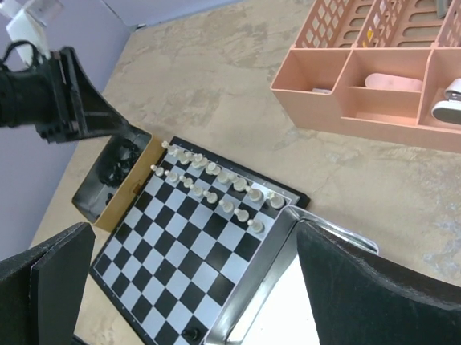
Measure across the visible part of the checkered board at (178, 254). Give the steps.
Physical size ≈ 24.7 cm
Edge pixels: (138, 335), (216, 180)
Size in the image = √((216 - 138)² + (335 - 180)²) = 174 px
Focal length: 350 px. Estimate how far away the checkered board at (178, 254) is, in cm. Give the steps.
Depth = focal length × physical size / size in the image = 350 × 24.7 / 174 = 49.7 cm
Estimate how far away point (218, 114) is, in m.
0.602
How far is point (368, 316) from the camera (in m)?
0.088
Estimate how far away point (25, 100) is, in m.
0.359
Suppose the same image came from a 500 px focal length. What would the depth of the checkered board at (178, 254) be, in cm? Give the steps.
Depth = focal length × physical size / size in the image = 500 × 24.7 / 174 = 71.0 cm
